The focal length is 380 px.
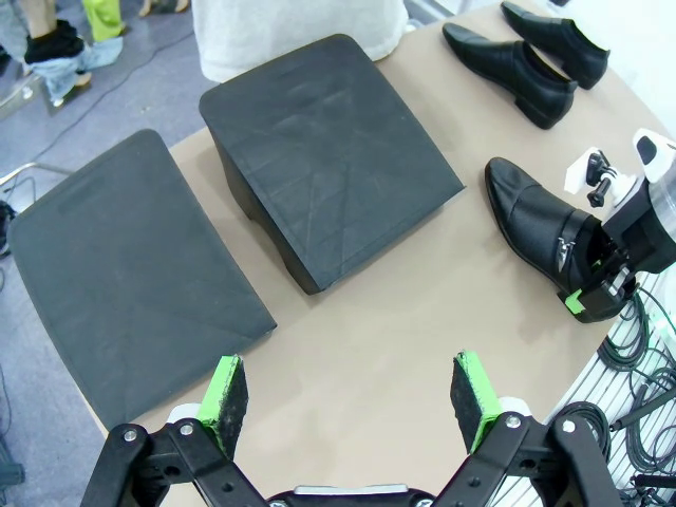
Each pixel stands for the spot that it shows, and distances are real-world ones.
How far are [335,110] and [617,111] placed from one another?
0.650 metres

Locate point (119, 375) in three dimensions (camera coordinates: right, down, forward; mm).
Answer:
(-213, 117, 320)

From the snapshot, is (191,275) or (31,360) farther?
(31,360)

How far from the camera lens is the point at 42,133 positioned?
1.459m

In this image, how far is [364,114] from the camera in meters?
0.419

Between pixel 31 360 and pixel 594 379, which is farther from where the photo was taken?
pixel 31 360

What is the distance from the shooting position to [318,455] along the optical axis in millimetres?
377

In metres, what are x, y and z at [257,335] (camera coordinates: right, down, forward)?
(-0.077, 0.077, 0.359)

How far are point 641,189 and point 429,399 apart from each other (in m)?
0.314

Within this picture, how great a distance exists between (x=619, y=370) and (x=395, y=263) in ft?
1.740

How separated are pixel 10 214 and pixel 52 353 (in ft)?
2.203

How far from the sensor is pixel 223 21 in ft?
1.414

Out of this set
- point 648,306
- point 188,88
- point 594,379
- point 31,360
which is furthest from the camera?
point 188,88

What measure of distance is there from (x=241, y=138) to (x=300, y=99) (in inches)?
3.24

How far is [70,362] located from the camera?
307 mm

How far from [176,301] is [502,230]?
40.8 centimetres

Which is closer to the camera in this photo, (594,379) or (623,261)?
(623,261)

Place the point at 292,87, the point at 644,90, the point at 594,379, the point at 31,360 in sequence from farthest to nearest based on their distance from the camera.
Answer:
the point at 31,360, the point at 644,90, the point at 594,379, the point at 292,87

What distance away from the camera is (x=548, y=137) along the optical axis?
1.828 feet

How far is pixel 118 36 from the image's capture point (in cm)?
170.5

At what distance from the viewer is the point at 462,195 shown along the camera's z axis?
1.638ft

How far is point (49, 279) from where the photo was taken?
1.018ft

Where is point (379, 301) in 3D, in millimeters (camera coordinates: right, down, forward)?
(49, 53, 441)
